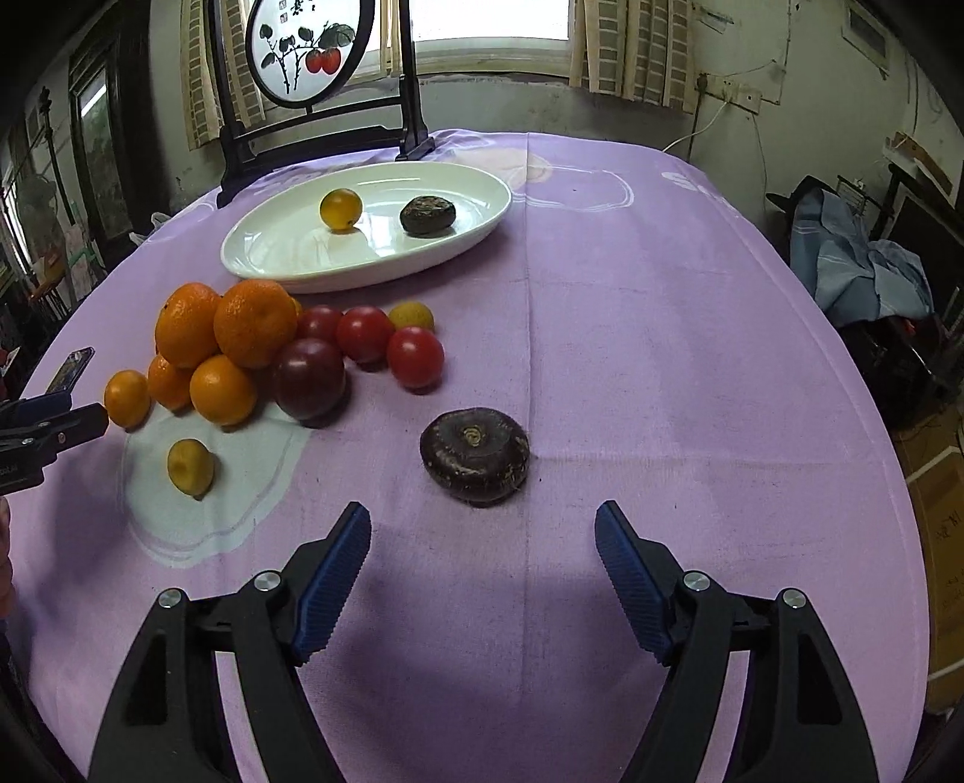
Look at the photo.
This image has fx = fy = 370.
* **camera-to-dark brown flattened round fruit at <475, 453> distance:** 13.5 centimeters
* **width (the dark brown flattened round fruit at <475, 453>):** 4.3 centimeters
